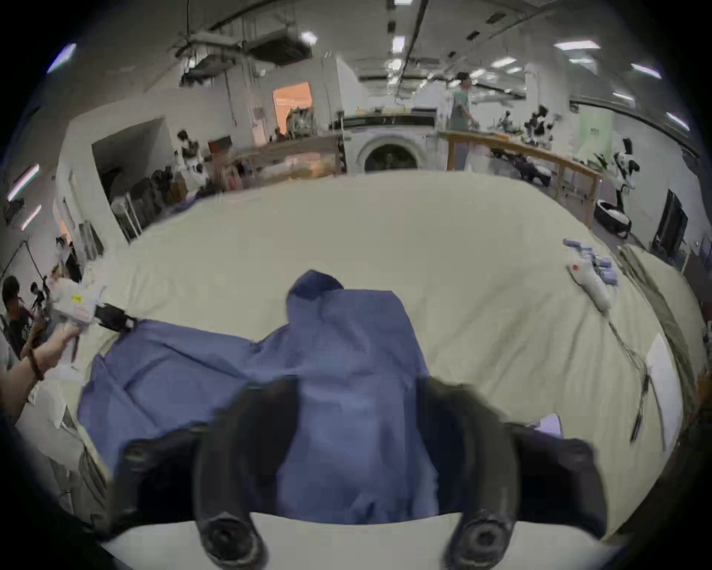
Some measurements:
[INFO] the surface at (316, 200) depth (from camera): 60 cm.
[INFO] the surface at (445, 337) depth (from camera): 23 cm.
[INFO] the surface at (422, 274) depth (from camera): 31 cm.
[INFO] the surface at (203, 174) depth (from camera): 278 cm.
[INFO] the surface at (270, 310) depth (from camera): 29 cm.
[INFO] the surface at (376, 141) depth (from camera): 112 cm.
